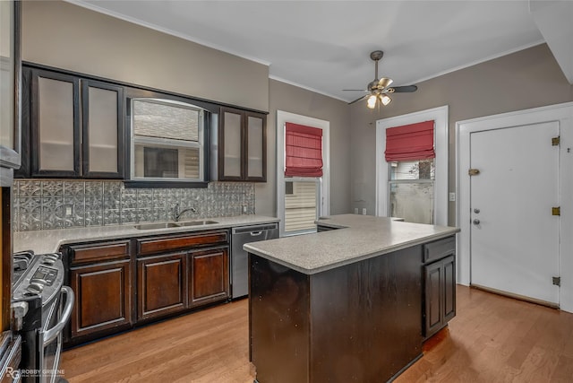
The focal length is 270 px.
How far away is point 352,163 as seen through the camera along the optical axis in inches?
202

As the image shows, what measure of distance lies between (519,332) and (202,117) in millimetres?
3905

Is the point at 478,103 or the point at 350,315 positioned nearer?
the point at 350,315

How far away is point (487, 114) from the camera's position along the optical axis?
3.41 meters

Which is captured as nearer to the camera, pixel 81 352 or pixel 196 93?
pixel 81 352

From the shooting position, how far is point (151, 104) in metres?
2.88

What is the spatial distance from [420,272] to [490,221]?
208cm

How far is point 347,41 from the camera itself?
3.08 metres

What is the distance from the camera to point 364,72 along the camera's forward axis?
3.88 m

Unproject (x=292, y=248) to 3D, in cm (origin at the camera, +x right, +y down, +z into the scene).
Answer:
(4, 36, 168)

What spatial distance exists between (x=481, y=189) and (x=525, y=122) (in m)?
0.90

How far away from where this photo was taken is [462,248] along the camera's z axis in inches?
143

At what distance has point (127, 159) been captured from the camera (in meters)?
2.67

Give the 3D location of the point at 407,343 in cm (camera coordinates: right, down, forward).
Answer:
(89, 111, 195)

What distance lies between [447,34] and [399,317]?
2.96 meters

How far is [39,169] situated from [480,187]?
15.5 ft

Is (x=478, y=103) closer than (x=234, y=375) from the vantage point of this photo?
No

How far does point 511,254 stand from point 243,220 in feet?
10.8

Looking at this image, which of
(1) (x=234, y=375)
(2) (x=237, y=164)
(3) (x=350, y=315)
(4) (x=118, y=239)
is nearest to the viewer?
(3) (x=350, y=315)

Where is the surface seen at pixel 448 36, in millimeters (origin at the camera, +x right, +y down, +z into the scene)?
(1791, -1717, 2957)

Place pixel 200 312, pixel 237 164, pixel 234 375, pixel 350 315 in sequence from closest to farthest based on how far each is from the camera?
pixel 350 315 < pixel 234 375 < pixel 200 312 < pixel 237 164

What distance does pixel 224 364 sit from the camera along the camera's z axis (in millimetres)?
2020

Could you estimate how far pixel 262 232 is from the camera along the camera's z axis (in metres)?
3.28
